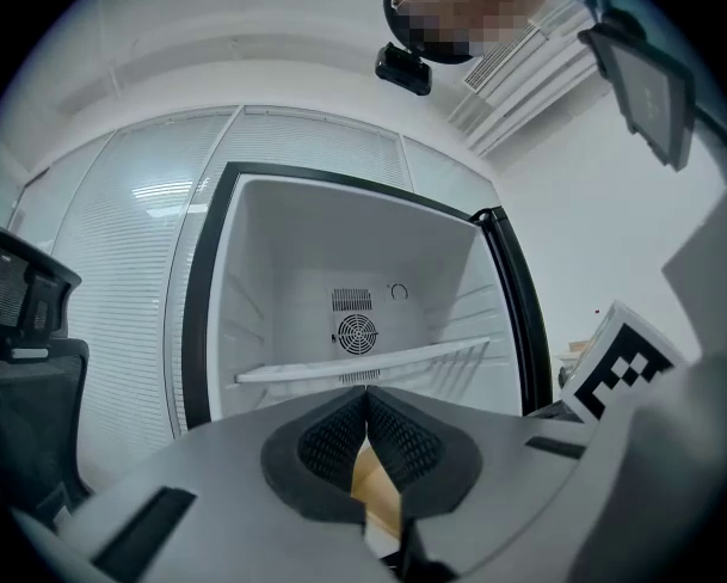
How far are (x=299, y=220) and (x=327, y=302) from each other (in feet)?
0.594

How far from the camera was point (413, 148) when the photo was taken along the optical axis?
3.646ft

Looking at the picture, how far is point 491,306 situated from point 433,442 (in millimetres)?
292

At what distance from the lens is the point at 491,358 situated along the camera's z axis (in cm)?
26.0

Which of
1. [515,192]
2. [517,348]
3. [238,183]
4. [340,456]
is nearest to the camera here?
[340,456]

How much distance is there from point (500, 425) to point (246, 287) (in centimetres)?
23.0

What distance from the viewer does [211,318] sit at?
11.2 cm

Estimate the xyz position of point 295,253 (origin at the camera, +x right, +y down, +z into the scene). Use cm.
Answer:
(-11.9, -6.6, 30.1)

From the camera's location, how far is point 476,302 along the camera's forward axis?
11.62 inches

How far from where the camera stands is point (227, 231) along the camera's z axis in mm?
134

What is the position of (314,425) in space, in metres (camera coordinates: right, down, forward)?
(-0.020, 0.054, 0.061)

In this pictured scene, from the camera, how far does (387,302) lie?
0.408 m

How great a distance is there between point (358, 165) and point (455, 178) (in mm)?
827

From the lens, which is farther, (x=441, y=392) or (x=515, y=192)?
(x=515, y=192)

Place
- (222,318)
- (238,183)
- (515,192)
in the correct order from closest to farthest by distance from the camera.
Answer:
(222,318) < (238,183) < (515,192)

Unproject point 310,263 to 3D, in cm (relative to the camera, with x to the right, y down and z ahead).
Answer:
(-10.3, -5.5, 34.2)

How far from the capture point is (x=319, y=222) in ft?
0.772

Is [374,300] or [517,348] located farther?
[374,300]

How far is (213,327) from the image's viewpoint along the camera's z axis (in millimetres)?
110

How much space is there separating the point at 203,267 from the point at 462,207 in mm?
1444

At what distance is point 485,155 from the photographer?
1.474 meters

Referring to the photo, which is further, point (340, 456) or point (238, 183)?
point (238, 183)

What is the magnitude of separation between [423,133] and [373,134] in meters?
0.548
